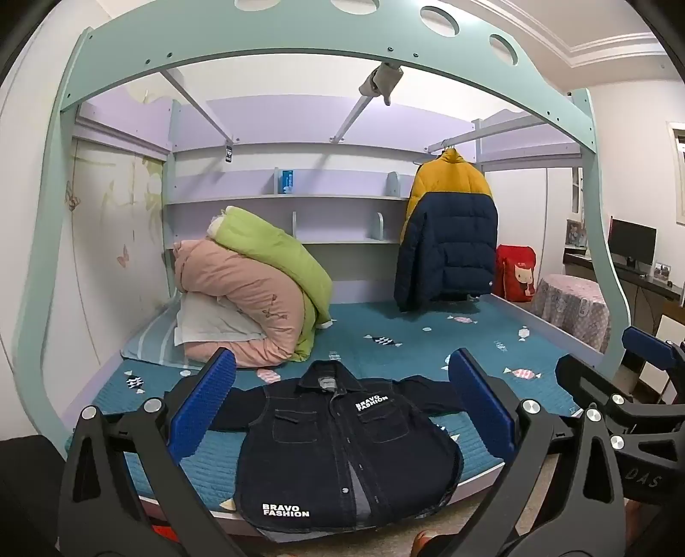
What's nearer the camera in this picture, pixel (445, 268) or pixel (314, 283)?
Pixel (314, 283)
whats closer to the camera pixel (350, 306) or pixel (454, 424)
Pixel (454, 424)
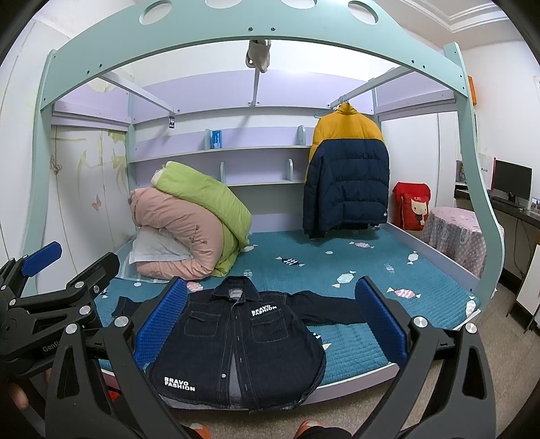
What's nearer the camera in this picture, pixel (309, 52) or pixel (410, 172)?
Pixel (309, 52)
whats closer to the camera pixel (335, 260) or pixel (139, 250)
Pixel (139, 250)
